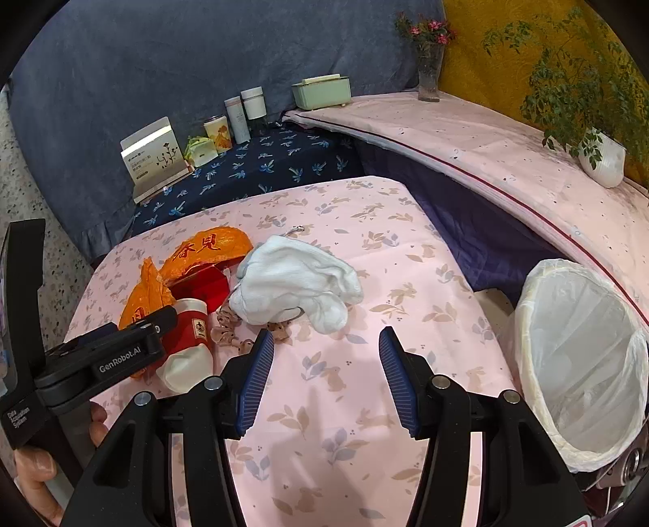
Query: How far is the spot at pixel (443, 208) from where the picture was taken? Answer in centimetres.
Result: 61.4 centimetres.
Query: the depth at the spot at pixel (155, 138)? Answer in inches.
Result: 25.1 inches.
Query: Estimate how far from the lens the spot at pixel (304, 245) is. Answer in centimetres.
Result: 18.1 centimetres.
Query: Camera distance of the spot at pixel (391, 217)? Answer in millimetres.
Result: 327 millimetres.
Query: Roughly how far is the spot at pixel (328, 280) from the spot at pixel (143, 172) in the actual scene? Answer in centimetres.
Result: 87.8 centimetres.
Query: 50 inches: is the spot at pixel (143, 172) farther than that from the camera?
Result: No.
